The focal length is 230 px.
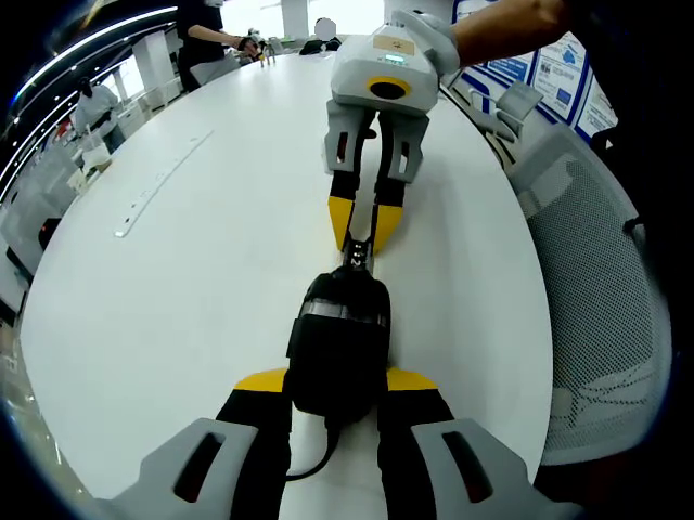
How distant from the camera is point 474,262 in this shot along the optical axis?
0.21 meters

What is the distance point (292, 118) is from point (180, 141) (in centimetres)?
28.3

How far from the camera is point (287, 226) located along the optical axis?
0.24 meters

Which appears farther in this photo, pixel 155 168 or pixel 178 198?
pixel 155 168

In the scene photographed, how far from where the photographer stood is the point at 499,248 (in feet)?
0.74

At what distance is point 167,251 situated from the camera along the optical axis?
0.22 metres

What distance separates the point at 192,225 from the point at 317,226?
16.1 centimetres

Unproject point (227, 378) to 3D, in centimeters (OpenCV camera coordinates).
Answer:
(-9.5, 9.6, 15.6)

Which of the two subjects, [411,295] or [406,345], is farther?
[411,295]

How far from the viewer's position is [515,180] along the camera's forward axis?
0.960ft

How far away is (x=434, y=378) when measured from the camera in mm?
159

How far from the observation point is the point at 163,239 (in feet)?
0.76

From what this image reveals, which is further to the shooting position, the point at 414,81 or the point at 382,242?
the point at 382,242

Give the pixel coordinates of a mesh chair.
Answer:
[607,282]

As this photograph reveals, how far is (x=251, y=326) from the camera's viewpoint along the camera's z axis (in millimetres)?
180

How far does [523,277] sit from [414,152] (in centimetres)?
19.0

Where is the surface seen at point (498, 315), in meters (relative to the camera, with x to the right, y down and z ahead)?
(0.155, 0.052, 0.185)

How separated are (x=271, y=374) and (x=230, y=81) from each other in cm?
119.6
